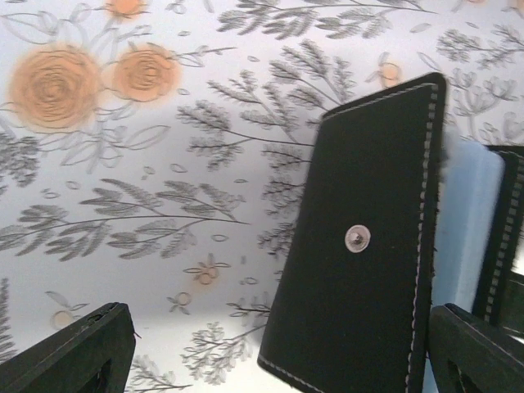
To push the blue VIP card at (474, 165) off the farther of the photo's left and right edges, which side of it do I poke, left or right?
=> right
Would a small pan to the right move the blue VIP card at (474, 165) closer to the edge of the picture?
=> no
